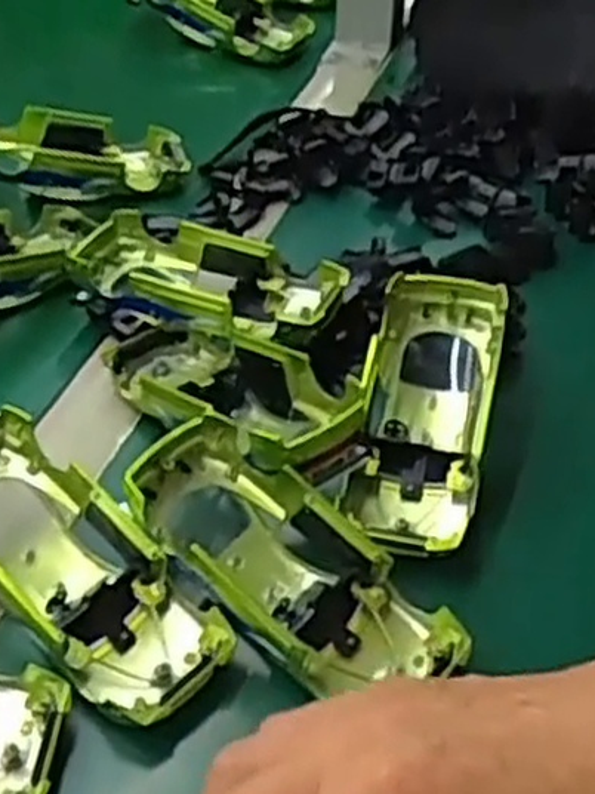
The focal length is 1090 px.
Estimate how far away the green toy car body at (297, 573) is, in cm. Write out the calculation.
Edge pixels: (174, 428), (442, 677)
Actual size ≈ 13.4 cm
Size in the image = sqrt((442 - 174)^2 + (677 - 428)^2) = 366 px
Depth = focal length * actual size / size in the image = 1090 * 13.4 / 366 = 39.9 cm
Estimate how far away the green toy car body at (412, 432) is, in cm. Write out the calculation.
Edge pixels: (453, 277), (397, 554)
Actual size ≈ 11.7 cm
Size in the image = sqrt((453 - 397)^2 + (554 - 277)^2) = 283 px
Depth = focal length * actual size / size in the image = 1090 * 11.7 / 283 = 45.1 cm
